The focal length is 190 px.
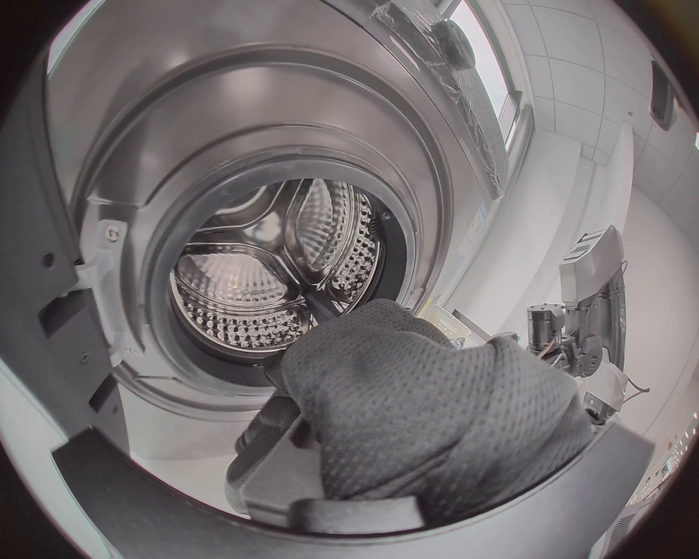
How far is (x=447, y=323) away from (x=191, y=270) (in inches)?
41.78

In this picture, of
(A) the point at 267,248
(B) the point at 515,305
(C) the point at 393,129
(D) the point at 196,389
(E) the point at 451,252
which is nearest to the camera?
(C) the point at 393,129

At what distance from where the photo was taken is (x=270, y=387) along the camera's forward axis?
24.3 centimetres

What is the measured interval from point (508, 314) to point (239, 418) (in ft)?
7.709

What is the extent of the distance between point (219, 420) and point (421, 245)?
405mm

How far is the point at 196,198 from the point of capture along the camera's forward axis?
0.304 feet

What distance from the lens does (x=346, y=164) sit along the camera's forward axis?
13.6 centimetres

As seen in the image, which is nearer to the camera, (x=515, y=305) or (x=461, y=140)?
(x=461, y=140)

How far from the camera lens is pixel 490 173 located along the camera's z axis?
23.6 centimetres

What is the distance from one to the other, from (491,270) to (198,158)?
229.7 cm

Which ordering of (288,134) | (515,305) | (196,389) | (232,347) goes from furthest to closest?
(515,305), (232,347), (196,389), (288,134)

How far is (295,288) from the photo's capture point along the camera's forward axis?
52.1cm

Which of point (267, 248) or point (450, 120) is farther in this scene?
point (267, 248)

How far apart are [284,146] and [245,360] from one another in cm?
28.4

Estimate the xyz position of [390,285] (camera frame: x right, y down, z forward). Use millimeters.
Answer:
(64, 10, 291)

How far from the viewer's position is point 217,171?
93 millimetres

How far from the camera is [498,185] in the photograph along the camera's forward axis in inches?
10.40

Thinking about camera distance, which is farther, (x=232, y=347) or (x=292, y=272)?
(x=292, y=272)

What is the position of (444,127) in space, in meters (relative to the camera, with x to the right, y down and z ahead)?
(0.101, -0.161, 0.153)

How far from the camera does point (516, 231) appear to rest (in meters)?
1.516

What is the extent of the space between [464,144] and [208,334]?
42.1 centimetres

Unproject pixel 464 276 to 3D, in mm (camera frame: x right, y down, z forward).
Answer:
(1319, -28, 1961)

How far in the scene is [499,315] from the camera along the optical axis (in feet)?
5.605
